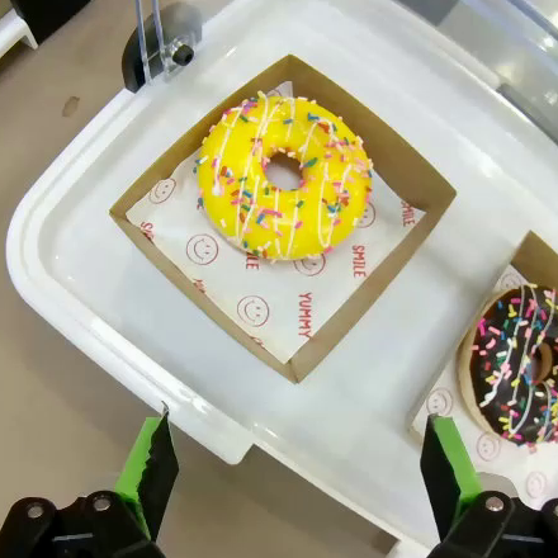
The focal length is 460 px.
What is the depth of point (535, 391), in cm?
22.7
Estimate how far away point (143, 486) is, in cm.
10.6
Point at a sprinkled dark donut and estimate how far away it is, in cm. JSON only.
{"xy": [529, 353], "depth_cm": 22.6}
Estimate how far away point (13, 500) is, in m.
0.217
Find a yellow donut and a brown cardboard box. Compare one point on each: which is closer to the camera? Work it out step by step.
Yellow donut: pixel (278, 225), depth ≈ 22.4 cm
Brown cardboard box: pixel (412, 178), depth ≈ 25.2 cm
Depths: 22.4 < 25.2
Answer: yellow donut
